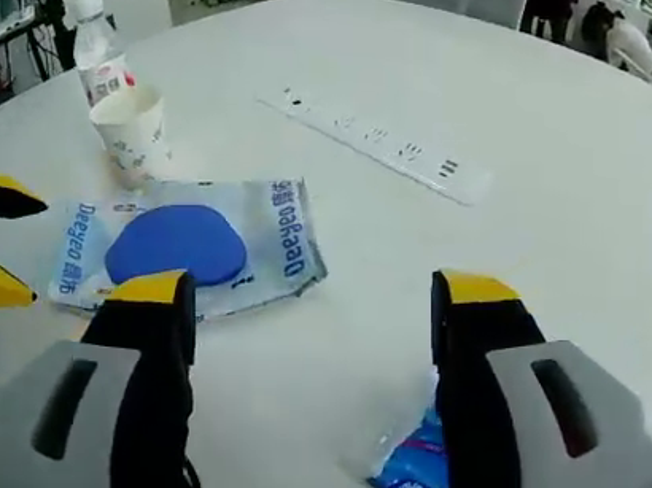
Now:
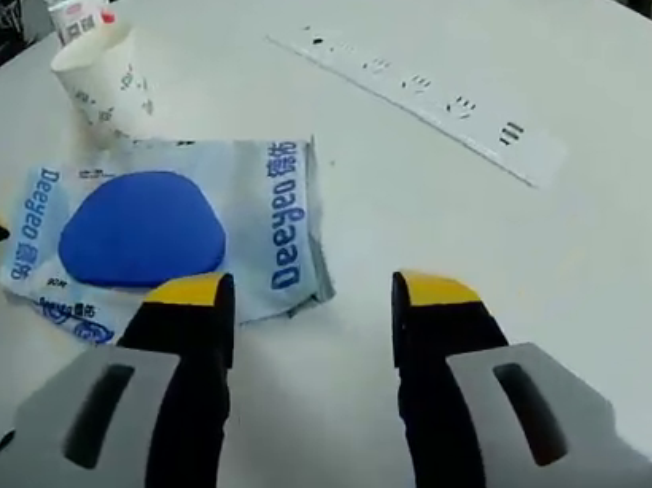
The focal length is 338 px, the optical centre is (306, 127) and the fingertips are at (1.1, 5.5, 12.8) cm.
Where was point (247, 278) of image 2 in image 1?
[265, 272]
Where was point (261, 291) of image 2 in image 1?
[276, 279]
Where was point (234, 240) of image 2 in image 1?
[253, 249]
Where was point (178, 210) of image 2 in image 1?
[208, 232]
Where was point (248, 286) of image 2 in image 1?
[266, 277]
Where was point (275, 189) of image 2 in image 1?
[280, 213]
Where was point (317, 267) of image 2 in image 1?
[316, 259]
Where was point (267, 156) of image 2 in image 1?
[271, 191]
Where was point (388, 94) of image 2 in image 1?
[354, 144]
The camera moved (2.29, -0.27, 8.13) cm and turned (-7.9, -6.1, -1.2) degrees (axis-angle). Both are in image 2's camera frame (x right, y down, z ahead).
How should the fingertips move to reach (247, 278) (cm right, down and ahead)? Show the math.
Same point in image 1: (265, 272)
Lens distortion: significant, but it mostly cancels in the depth
Without the rotation = (265, 272) rotated by (7.9, 6.1, 1.2) degrees = (300, 218)
Parallax in y = 218 - 278 = -60 px
Pixels from centre = 218 - 127 = 91 px
Depth = (focal length * move down - pixels from centre * move ahead) / parallax = (338 * (-0.27) - 91 * 8.13) / (-60) = (-91.26 - 739.83) / (-60) = -831.09 / (-60) = 13.9 cm
Right of the camera ~ -2.6 cm
Down from the camera ~ 6.7 cm
From the fingertips = (right, down, depth) - fingertips = (-2.6, 6.7, 13.9) - (1.1, 5.5, 12.8) = (-3.7, 1.2, 1.1) cm
If I closed now, would that point be between the fingertips? maybe
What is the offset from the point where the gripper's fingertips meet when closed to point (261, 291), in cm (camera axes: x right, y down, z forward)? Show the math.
Same point in image 1: (276, 279)
Lens distortion: significant, but it mostly cancels in the depth
Without the rotation = (276, 279) rotated by (7.9, 6.1, 1.2) degrees = (310, 225)
Parallax in y = 225 - 291 = -66 px
Pixels from centre = 225 - 127 = 98 px
Depth = (focal length * move down - pixels from centre * move ahead) / parallax = (338 * (-0.27) - 98 * 8.13) / (-66) = (-91.26 - 796.74) / (-66) = -888 / (-66) = 13.5 cm
Right of the camera ~ -2.0 cm
Down from the camera ~ 7.2 cm
From the fingertips = (right, down, depth) - fingertips = (-2.0, 7.2, 13.5) - (1.1, 5.5, 12.8) = (-3.1, 1.7, 0.7) cm
If I closed now, would that point be between the fingertips? maybe
